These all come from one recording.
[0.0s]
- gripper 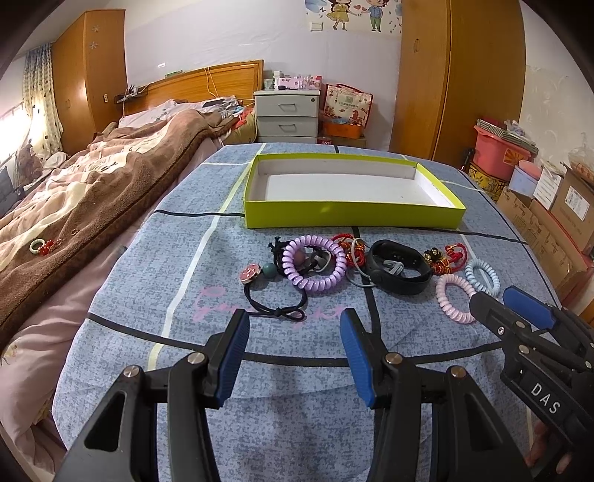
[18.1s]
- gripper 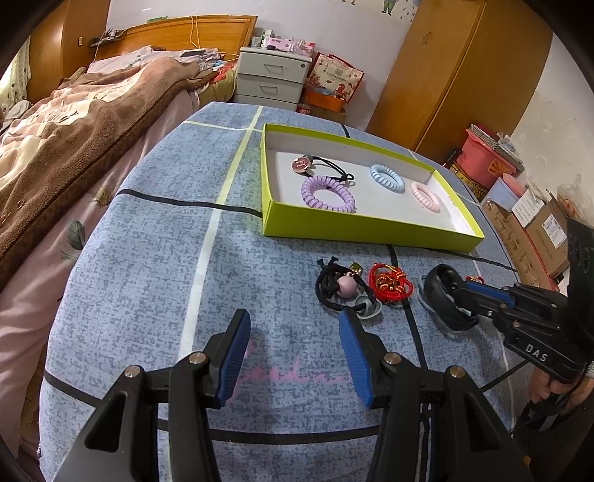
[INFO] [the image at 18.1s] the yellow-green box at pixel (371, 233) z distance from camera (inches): 7.1
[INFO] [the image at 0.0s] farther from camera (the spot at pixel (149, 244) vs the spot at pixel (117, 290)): spot at pixel (149, 244)
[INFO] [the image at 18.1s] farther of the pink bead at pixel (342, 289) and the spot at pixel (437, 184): spot at pixel (437, 184)
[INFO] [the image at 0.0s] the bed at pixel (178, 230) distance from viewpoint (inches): 9.1
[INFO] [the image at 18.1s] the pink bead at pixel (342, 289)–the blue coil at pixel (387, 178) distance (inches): 8.4
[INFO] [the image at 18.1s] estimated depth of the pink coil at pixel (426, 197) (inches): 11.3
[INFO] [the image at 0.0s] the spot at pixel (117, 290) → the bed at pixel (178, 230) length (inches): 3.8
